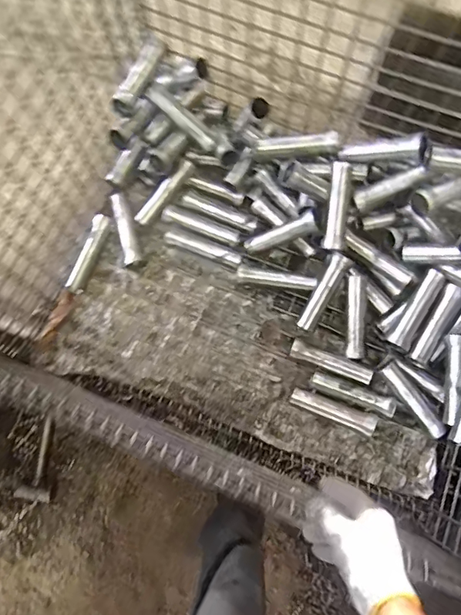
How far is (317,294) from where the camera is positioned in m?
1.05

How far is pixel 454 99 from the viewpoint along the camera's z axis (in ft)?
2.76

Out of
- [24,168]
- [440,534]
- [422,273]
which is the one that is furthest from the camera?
[422,273]

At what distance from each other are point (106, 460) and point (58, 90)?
2.683ft

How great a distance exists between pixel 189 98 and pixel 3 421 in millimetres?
858

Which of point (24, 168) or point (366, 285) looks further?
point (366, 285)

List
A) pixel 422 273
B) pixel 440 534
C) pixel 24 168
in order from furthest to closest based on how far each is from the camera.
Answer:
pixel 422 273 > pixel 440 534 > pixel 24 168

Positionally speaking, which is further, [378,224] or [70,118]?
[378,224]

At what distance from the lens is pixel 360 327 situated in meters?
1.05

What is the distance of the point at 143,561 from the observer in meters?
1.10

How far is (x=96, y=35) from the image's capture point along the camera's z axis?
2.835 ft

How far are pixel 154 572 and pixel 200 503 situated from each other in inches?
7.47

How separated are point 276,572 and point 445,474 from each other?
17.53 inches

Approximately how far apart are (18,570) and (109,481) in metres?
0.28

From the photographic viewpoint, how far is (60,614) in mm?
1071

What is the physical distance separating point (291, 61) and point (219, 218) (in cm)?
36.4

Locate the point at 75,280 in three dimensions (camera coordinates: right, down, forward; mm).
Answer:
(-360, -62, 1097)

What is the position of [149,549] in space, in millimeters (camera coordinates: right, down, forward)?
(-191, 568, 1103)

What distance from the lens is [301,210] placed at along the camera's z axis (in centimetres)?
106.5

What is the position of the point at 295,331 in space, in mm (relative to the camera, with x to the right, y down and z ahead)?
(151, 56, 1088)

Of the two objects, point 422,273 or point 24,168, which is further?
point 422,273

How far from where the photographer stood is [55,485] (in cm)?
112.3

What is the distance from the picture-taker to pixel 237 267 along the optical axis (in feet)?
3.58
